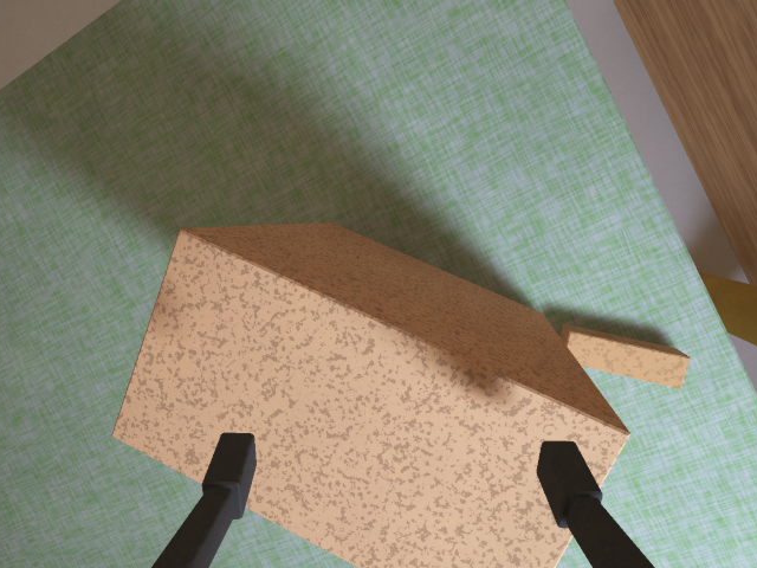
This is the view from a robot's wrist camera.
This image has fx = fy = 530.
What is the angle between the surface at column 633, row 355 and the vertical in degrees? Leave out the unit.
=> 90
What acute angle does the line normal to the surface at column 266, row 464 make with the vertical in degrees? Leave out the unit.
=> 0
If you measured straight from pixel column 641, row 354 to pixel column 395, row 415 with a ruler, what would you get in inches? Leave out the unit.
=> 8
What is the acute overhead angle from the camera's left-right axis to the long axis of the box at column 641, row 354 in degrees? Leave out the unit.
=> 11
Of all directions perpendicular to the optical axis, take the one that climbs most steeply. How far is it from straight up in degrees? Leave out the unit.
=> 78
